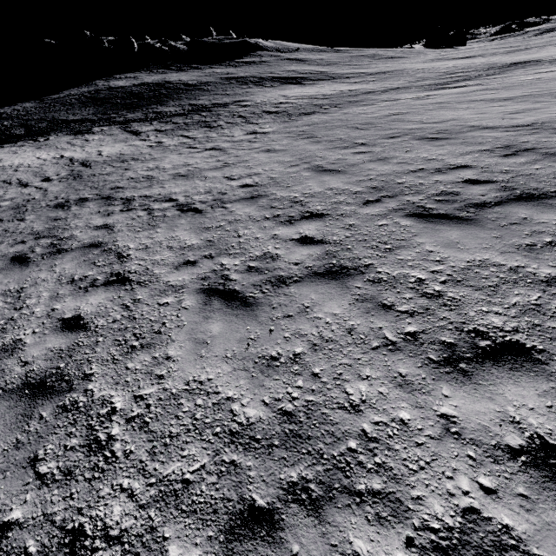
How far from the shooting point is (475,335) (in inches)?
119

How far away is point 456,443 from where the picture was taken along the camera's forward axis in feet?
7.41

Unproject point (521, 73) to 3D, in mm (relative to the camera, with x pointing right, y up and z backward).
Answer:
(17011, 14282, -19406)

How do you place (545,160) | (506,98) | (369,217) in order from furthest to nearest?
(506,98) → (545,160) → (369,217)

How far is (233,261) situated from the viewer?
505cm

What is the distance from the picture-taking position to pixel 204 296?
436 cm

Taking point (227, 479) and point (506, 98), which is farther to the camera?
point (506, 98)

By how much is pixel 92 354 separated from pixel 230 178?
280 inches

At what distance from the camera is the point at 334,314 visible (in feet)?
11.9

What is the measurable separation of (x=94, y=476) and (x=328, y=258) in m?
3.92

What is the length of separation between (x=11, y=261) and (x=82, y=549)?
7.16 metres

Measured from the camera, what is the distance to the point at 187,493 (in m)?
2.29

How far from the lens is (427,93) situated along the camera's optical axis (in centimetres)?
1825

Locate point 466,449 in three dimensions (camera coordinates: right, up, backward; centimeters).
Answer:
(150, -137, -221)

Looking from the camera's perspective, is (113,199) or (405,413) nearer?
(405,413)

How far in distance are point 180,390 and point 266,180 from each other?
6.97 m

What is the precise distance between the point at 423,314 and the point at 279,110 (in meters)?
21.0

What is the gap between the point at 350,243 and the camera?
16.1 ft

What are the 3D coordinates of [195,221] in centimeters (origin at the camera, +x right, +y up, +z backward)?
(-202, 140, -685)

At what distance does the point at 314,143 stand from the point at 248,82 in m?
31.0

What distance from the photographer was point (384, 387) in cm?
273

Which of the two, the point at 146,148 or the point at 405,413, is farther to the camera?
the point at 146,148

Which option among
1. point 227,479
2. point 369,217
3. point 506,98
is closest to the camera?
point 227,479
